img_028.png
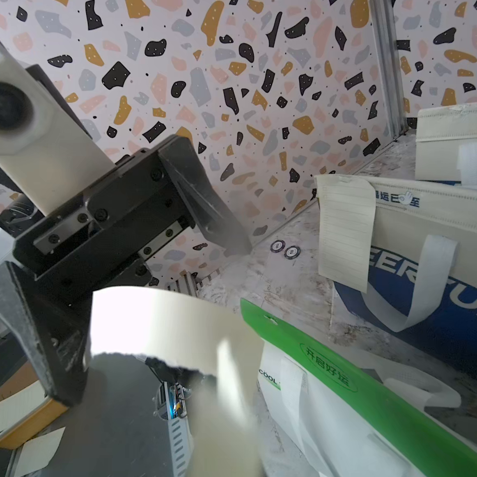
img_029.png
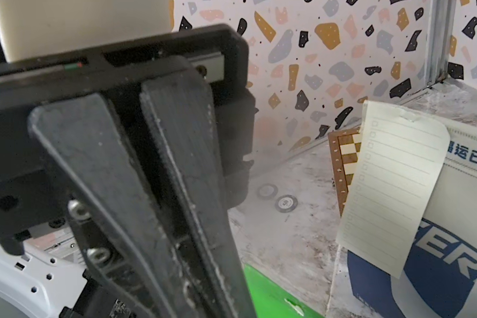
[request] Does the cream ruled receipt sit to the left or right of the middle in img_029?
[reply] Right.
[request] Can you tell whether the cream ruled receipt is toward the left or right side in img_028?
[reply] Right.
